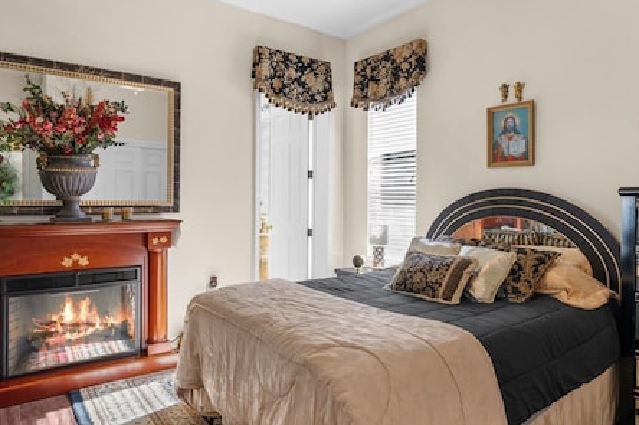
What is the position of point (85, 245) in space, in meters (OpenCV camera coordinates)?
(-1.60, 0.22, 3.06)

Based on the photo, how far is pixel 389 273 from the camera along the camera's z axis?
132 inches

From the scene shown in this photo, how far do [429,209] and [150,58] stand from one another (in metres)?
2.62

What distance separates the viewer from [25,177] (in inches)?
118

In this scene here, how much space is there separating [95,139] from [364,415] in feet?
8.23

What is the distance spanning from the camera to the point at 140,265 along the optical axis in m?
3.32

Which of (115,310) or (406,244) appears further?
(406,244)

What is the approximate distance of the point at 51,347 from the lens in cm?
306

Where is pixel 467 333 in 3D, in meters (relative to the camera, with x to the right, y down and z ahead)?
(0.60, 0.49, 1.85)

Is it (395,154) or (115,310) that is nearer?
(115,310)

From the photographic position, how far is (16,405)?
2.77 metres

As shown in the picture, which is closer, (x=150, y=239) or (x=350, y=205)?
(x=150, y=239)

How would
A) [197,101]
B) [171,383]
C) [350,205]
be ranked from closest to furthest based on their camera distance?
[171,383], [197,101], [350,205]

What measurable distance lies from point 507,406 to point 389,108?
9.93 feet

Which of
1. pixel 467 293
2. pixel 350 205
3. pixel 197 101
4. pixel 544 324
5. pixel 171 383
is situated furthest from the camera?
pixel 350 205

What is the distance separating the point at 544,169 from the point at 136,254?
2.97 meters

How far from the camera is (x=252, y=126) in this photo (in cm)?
405

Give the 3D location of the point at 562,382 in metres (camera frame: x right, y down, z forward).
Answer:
(1.08, 0.75, 2.03)

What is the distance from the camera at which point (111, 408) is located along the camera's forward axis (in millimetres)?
2741

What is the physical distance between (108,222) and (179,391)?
1.25 m

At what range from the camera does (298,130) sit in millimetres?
4779

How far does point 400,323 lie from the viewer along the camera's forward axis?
198 centimetres

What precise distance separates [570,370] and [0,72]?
12.3 feet
